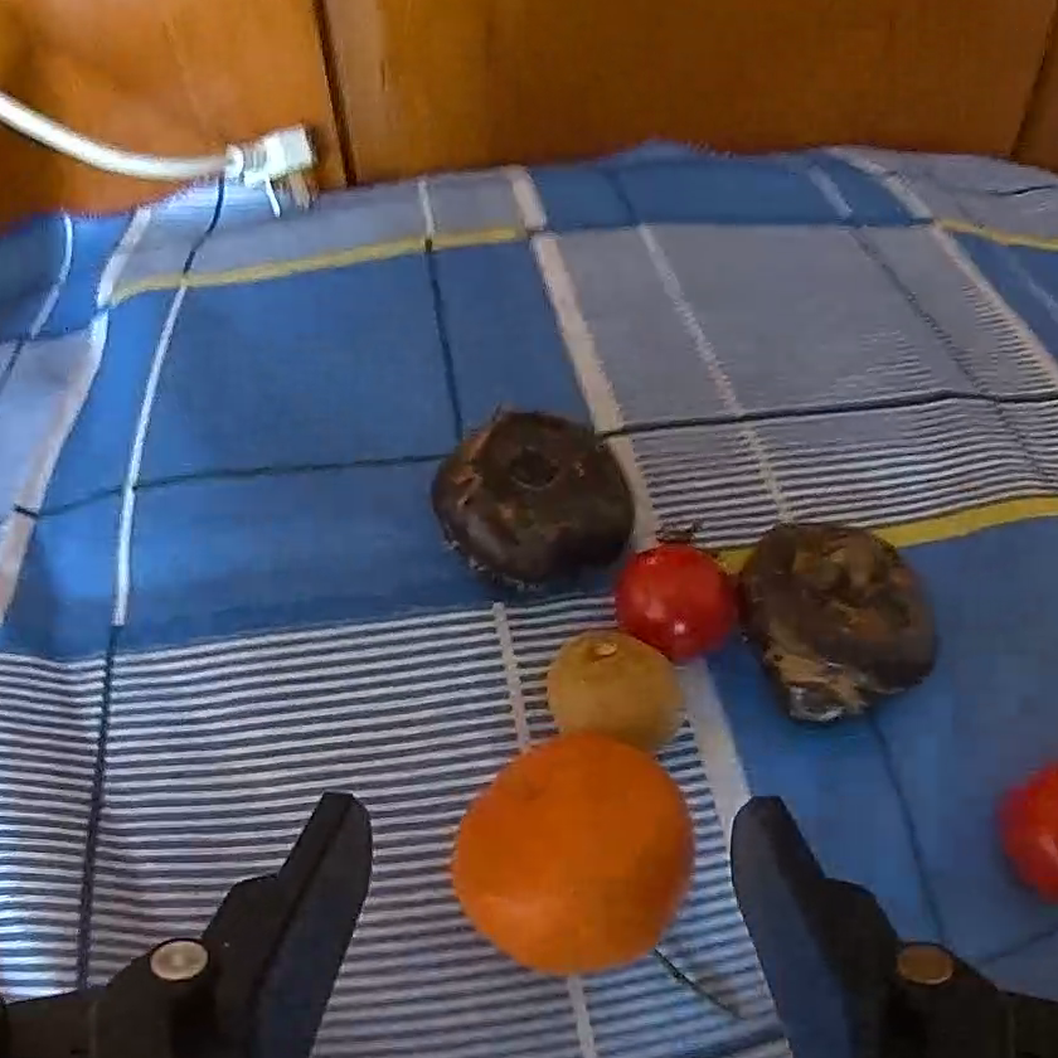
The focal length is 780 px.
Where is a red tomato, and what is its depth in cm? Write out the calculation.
Location: (678, 598)
Edges: (631, 554), (720, 647)
Apparent size = √((720 − 631)² + (647 − 554)²) = 129 px
Real size ≈ 2.7 cm
Distance from the camera = focal length × real size ÷ apparent size = 780 × 2.7 ÷ 129 = 16.3 cm
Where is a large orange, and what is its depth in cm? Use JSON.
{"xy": [576, 852], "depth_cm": 11.6}
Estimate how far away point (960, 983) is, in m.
0.069
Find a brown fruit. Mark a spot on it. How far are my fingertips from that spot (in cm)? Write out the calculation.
Where the fingertips would meet: at (545, 808), depth ≈ 13.1 cm
Brown fruit: at (612, 690), depth ≈ 14.6 cm
Forward = object depth − fingertip depth = 14.6 − 13.1 = 1.5 cm
Right of the fingertips ≈ 1.3 cm
Down from the fingertips ≈ -1.9 cm
Straight-line distance = √(forward² + right² + down²) = √(1.5² + 1.3² + (-1.9)²) = 2.7 cm
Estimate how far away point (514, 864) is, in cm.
11.6
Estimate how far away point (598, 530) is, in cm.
17.2
